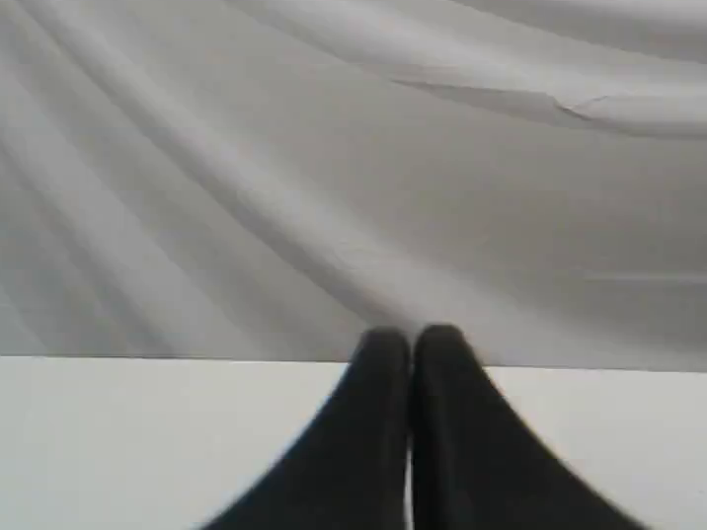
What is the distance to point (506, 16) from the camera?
3.842ft

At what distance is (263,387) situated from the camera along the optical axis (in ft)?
2.346

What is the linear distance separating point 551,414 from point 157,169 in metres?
0.773

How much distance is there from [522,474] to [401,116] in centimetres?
115.9

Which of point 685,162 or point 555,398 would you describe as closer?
point 555,398

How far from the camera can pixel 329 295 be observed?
1317 mm

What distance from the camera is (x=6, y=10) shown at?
4.011ft

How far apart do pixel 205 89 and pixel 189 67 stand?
0.037 meters

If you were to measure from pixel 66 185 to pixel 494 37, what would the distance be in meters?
0.635

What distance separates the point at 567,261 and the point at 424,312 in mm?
221

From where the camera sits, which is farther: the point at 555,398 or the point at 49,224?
the point at 49,224

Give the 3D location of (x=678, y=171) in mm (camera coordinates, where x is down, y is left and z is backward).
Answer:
(-131, -457, -1226)

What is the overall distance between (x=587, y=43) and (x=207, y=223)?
58.9 cm

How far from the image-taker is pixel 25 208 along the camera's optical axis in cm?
129.5

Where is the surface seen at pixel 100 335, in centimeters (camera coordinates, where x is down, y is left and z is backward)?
(10.0, 37.0, -134.7)

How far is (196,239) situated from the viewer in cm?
129.9

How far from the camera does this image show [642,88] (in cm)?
118.8

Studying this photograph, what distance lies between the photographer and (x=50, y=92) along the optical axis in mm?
1245

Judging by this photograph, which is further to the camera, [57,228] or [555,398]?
[57,228]

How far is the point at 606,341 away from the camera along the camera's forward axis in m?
1.329

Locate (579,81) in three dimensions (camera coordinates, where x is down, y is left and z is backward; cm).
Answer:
(-25.1, -30.9, -119.0)
